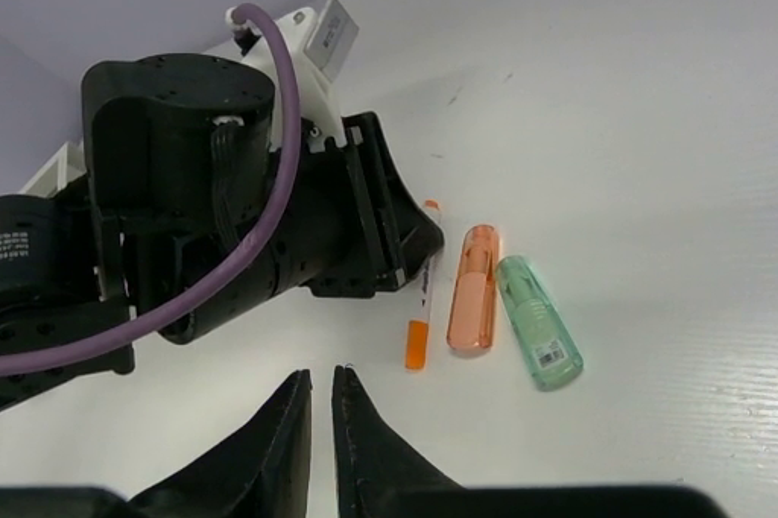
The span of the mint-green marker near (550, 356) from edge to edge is 2.4 cm.
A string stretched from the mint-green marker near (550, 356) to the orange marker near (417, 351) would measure 9.1 cm.
